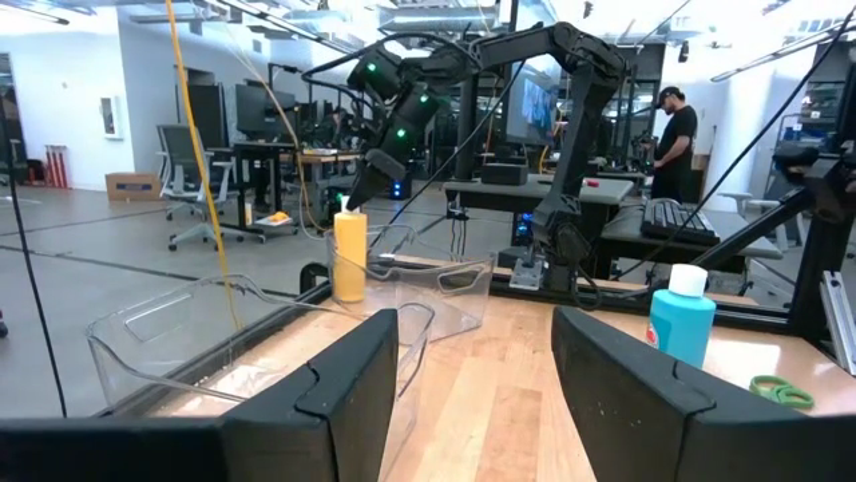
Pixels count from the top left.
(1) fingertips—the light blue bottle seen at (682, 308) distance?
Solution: 13.1 inches.
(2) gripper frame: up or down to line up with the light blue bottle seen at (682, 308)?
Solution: Down.
